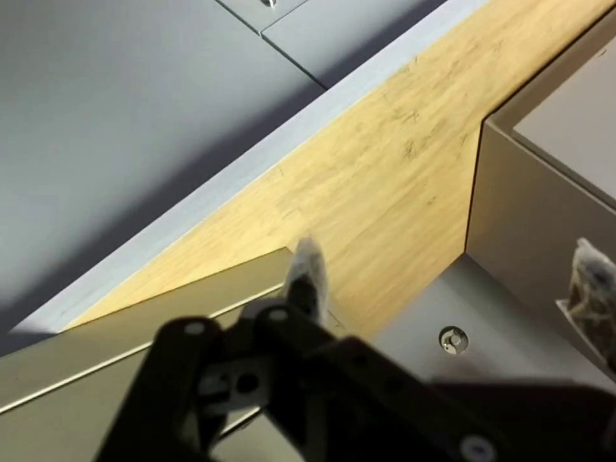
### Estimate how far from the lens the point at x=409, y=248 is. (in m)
In this image, the depth of the point at x=409, y=248 is roughly 0.714 m.

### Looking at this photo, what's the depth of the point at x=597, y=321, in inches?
Along the camera's viewing axis, the point at x=597, y=321 is 5.4 in out.

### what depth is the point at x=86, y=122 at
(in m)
The depth of the point at x=86, y=122 is 0.460 m.

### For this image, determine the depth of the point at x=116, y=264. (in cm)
The distance between the lens and the point at x=116, y=264 is 37.2 cm.

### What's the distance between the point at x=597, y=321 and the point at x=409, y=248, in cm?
The vector from the point at x=597, y=321 to the point at x=409, y=248 has a length of 58.1 cm.

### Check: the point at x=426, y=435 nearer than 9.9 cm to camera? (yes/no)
Yes

